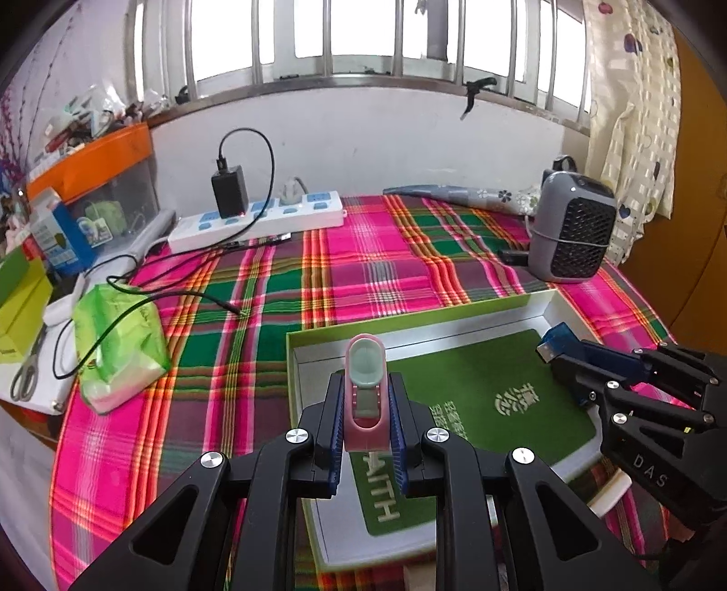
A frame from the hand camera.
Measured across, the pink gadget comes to 0.7in.
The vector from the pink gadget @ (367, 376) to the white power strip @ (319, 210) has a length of 11.5in.
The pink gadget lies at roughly 4.3in from the camera.
